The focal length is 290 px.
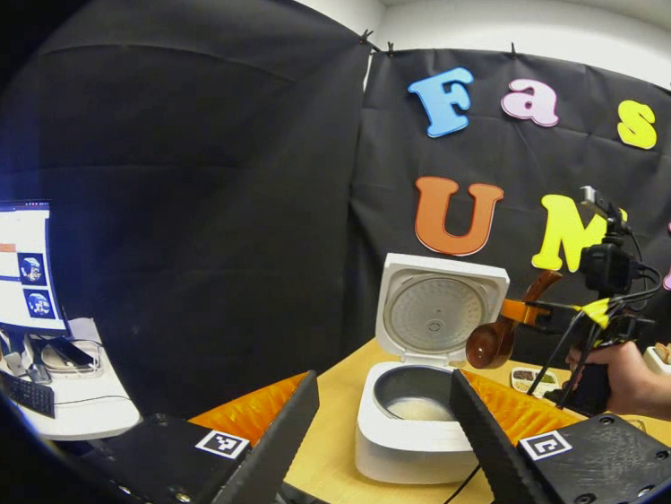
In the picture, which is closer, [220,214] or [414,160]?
[220,214]

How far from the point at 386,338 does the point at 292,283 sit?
517 mm

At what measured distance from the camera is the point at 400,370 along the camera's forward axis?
48.8 cm

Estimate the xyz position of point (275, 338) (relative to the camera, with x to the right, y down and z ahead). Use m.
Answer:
(-0.219, 0.336, 0.944)

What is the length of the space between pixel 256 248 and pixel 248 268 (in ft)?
0.235

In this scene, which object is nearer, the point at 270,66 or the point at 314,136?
the point at 270,66

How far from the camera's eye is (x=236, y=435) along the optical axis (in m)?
0.081

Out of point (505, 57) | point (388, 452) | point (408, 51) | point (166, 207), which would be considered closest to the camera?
point (388, 452)

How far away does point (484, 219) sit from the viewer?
2.828ft

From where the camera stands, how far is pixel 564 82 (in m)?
0.613

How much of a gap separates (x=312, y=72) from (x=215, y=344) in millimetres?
1063

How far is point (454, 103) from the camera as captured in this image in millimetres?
871

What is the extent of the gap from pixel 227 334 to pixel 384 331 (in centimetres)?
54.8

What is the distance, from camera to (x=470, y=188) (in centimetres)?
87.6

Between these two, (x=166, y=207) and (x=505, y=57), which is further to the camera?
(x=505, y=57)

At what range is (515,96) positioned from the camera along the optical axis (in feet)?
2.421

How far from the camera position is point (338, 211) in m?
1.051

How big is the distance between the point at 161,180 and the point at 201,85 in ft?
1.005

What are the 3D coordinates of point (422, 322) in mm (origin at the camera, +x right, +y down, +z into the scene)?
(155, 148, 491)

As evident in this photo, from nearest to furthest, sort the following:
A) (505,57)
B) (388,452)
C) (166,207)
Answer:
(388,452)
(166,207)
(505,57)

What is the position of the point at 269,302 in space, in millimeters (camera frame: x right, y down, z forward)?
(-222, 185, 911)

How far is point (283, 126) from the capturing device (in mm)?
823

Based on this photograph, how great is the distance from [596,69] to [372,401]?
1415 millimetres
